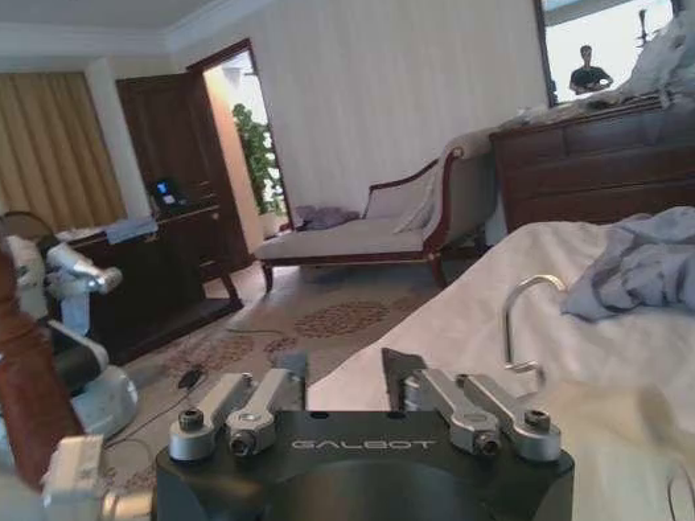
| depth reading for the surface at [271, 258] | 399 cm |
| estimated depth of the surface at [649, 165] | 259 cm |
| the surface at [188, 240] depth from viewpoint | 358 cm |
